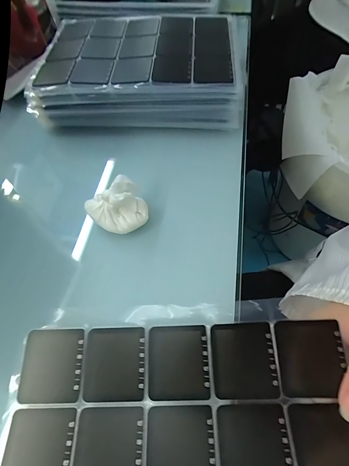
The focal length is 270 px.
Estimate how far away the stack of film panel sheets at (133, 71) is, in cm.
40.9
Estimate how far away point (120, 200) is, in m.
0.265
